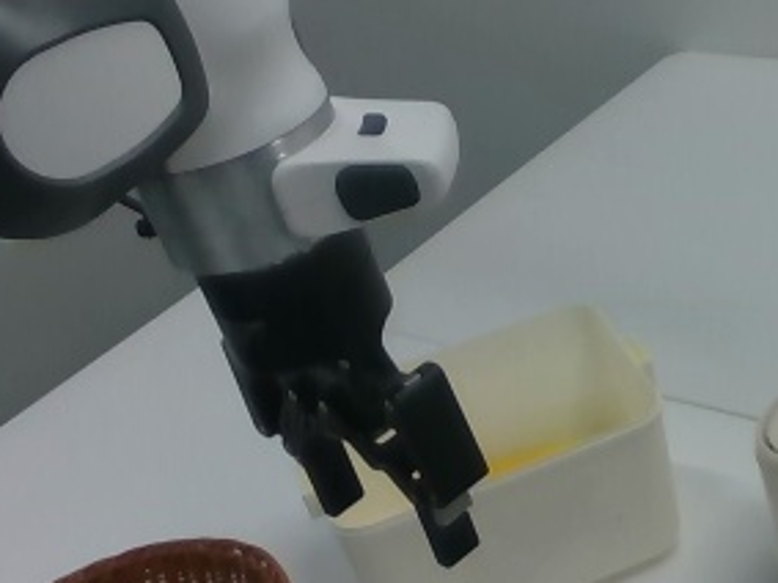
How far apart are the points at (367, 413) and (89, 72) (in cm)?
20.4
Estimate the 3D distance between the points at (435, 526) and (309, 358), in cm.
9.9
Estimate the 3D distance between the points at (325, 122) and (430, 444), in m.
0.141
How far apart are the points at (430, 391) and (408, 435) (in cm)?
2.1
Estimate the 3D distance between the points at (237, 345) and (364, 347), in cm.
5.4
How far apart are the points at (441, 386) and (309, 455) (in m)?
0.129
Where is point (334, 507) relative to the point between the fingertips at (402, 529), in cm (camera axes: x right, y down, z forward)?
-3.7, -0.9, 2.4
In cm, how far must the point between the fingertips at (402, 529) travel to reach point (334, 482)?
4.7
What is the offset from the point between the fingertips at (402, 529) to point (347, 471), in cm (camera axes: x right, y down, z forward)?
-3.1, -2.6, 2.5
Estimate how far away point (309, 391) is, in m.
0.755
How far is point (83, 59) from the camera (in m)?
0.581
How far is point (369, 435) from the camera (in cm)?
74.2
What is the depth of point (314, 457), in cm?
81.0
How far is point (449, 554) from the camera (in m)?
0.758
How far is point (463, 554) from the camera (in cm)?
75.6
